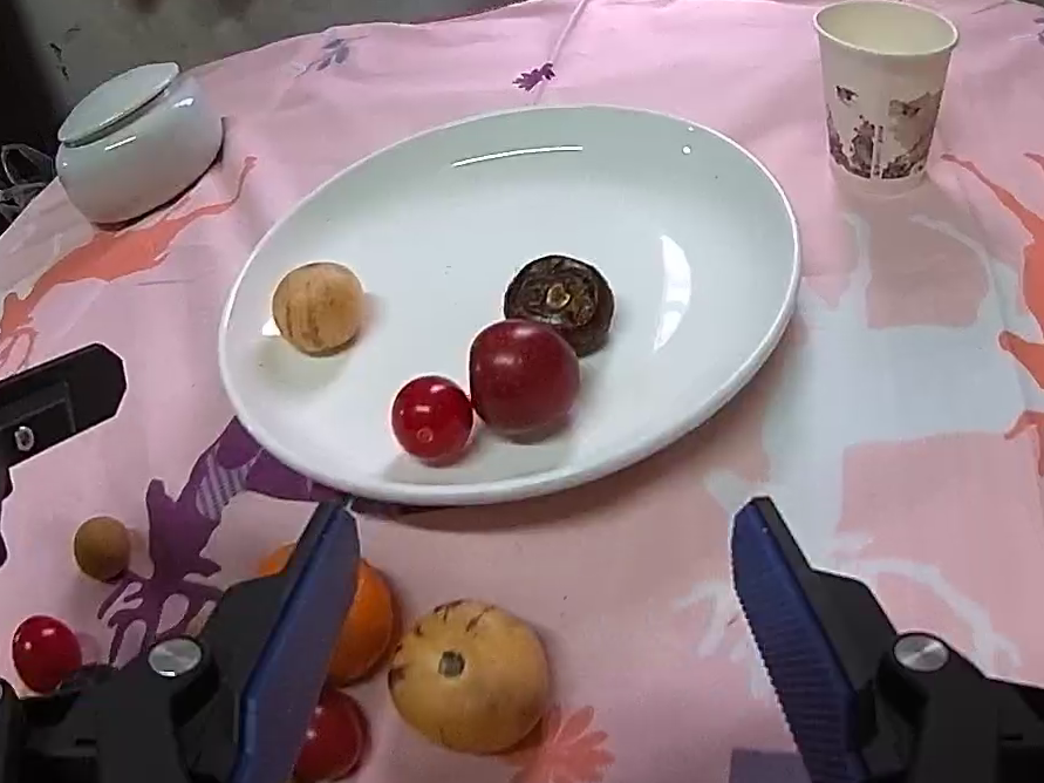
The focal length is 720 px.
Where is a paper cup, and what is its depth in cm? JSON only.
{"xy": [907, 69], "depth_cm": 27.9}
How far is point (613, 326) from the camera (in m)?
0.300
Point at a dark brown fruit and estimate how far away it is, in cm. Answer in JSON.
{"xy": [568, 297], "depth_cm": 28.2}
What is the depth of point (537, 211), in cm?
36.7
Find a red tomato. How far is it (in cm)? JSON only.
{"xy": [431, 417], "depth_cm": 24.5}
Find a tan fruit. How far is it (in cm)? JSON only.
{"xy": [471, 682], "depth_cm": 17.9}
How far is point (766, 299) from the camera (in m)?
0.267
